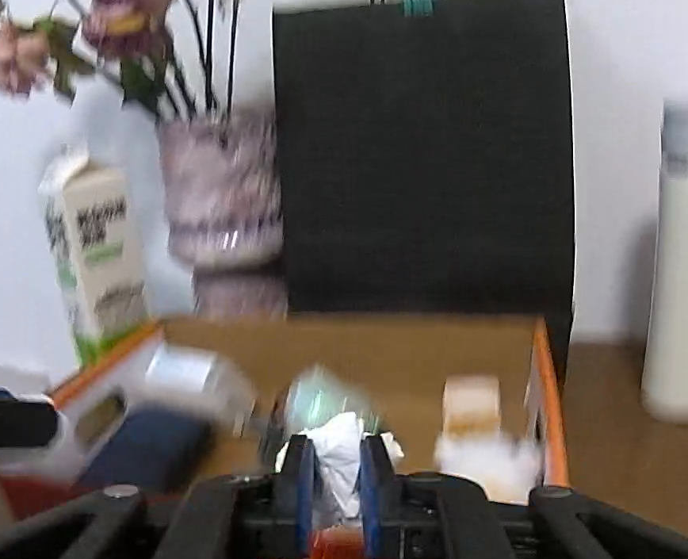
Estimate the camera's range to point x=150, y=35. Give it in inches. Roughly 17.0 inches
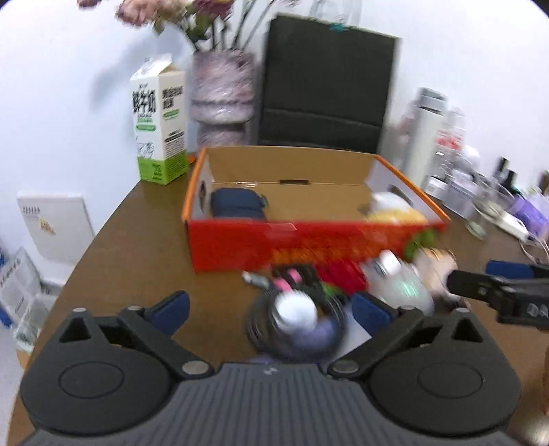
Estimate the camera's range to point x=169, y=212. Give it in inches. Roughly 14.3 inches
